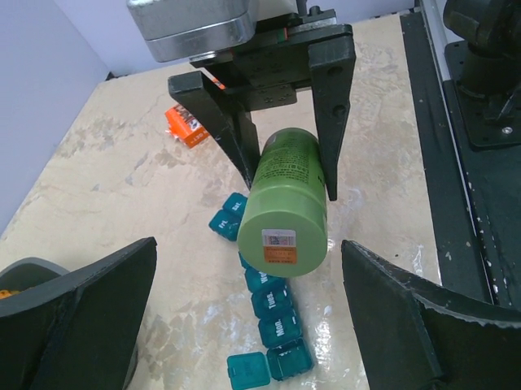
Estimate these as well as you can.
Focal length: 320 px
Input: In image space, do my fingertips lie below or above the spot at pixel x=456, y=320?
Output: The fingertips appear above the spot at pixel x=456, y=320 in the photo.
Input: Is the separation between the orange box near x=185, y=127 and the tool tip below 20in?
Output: yes
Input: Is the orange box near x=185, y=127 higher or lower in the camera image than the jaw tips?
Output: In the camera image, the orange box near x=185, y=127 appears higher than the jaw tips.
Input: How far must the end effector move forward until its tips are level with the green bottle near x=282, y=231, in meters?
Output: 0.016m.
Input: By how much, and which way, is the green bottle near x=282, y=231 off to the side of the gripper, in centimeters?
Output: Looks like 1.7cm to the right.
